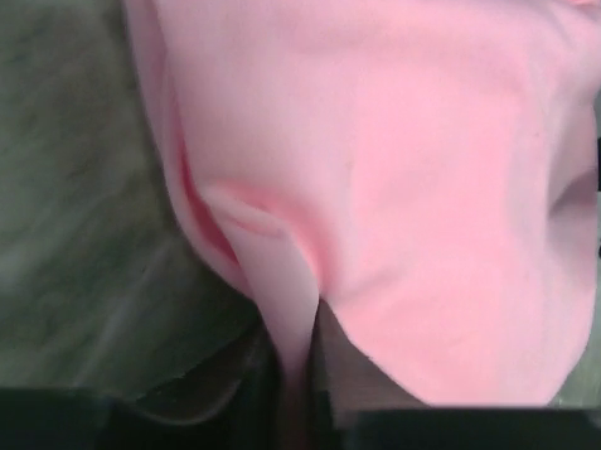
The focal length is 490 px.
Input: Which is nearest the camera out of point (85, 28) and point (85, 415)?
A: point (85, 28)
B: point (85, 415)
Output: B
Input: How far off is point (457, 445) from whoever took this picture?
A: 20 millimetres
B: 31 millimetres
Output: B
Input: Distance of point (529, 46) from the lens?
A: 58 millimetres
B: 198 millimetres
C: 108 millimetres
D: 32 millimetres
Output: B
